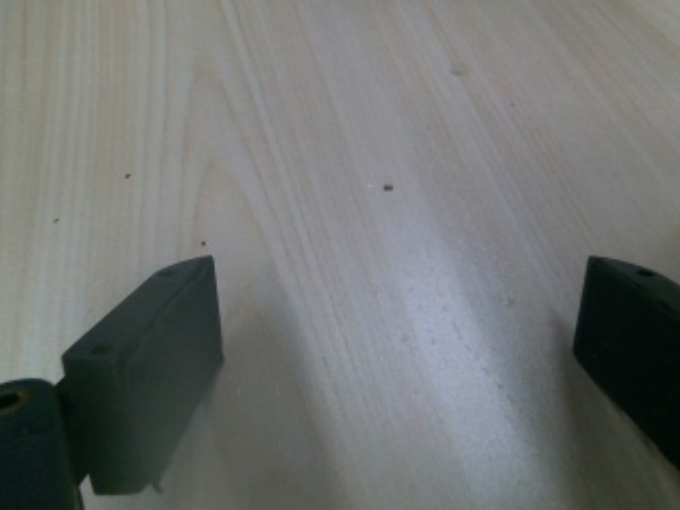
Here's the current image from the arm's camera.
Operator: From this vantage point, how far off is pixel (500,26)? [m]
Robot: 0.156
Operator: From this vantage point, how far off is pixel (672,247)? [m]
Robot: 0.112
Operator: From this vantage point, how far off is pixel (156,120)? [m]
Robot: 0.140
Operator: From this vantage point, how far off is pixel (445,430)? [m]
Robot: 0.094
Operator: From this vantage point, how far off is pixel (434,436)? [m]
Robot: 0.093
